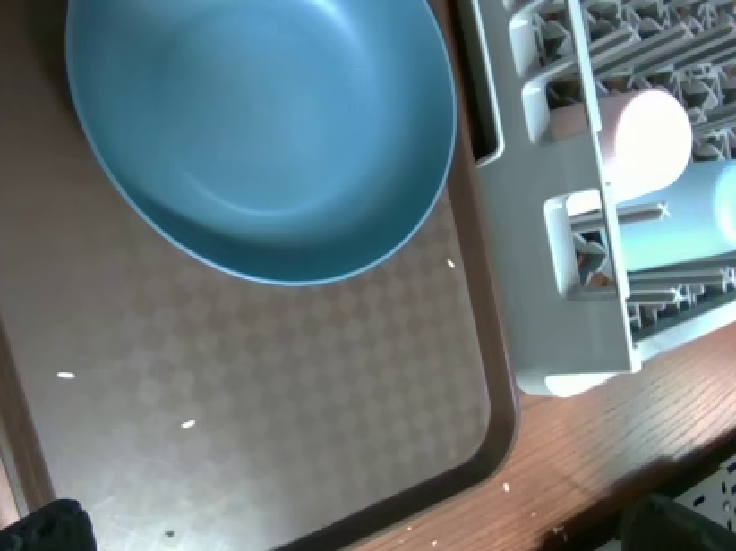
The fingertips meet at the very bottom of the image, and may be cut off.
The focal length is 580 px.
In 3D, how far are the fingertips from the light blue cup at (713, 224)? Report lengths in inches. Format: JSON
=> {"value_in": 13.8}
